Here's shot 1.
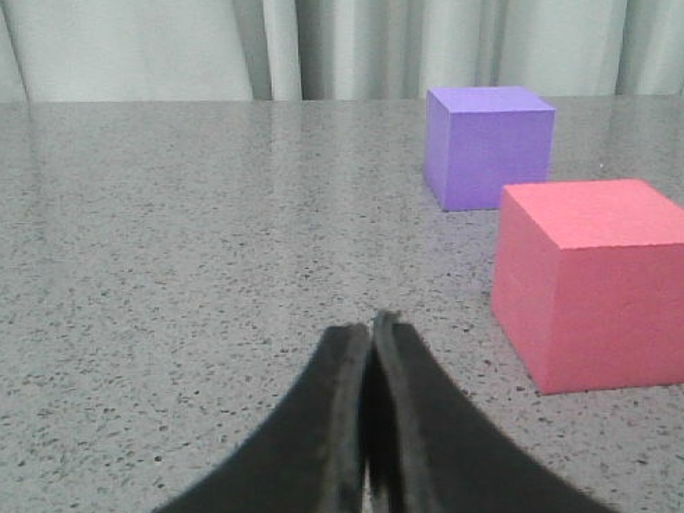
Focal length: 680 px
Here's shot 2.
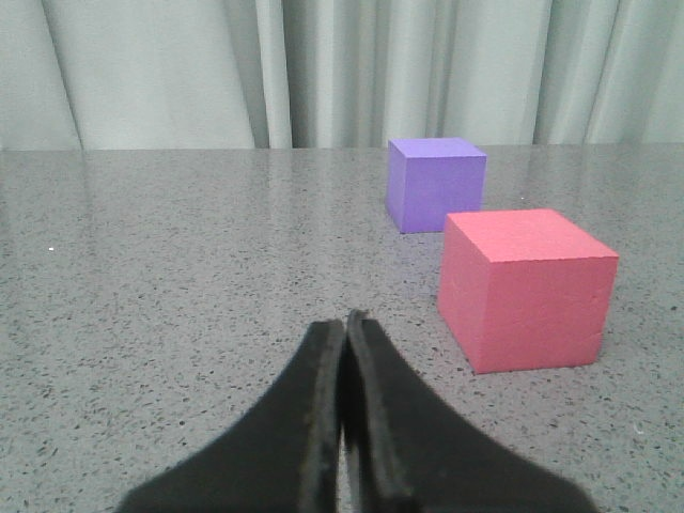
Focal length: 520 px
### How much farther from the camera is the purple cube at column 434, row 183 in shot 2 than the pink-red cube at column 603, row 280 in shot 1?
15.5cm

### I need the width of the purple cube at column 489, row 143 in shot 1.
7.8cm

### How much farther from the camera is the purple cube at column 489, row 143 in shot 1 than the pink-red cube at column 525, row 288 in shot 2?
15.4cm

